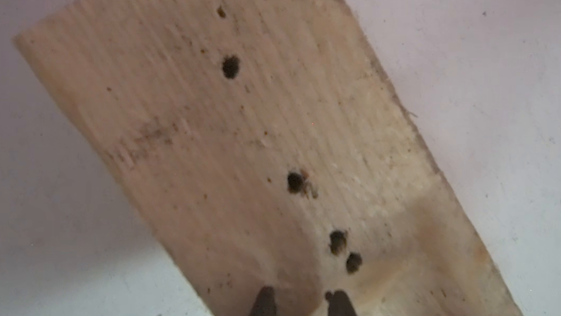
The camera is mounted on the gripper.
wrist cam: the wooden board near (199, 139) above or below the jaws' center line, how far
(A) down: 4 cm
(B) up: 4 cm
B
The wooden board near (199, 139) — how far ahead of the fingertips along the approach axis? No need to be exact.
2 cm.
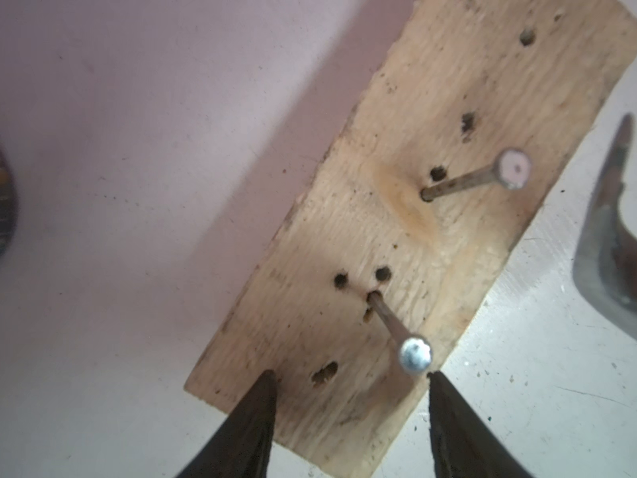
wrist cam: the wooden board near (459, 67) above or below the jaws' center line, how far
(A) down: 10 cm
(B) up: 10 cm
B
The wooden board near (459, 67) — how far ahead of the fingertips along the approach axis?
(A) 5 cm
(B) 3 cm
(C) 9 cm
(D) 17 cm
A
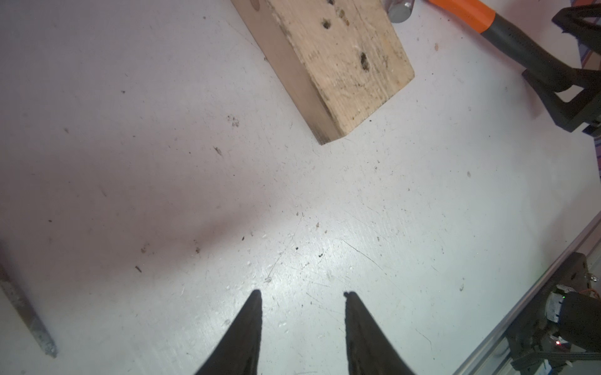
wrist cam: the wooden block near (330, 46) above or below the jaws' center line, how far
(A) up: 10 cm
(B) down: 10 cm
A
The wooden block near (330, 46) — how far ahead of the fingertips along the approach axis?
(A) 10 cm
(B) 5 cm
A
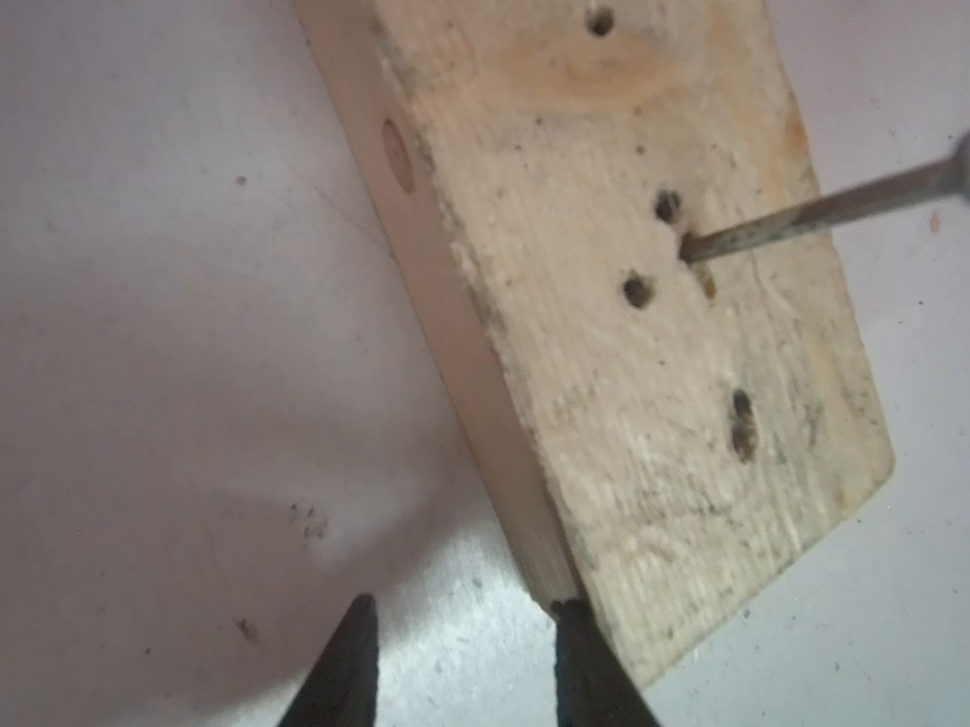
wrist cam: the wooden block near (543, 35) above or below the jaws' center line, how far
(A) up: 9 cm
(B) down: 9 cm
A
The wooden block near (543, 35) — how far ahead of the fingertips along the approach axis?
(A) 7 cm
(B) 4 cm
B
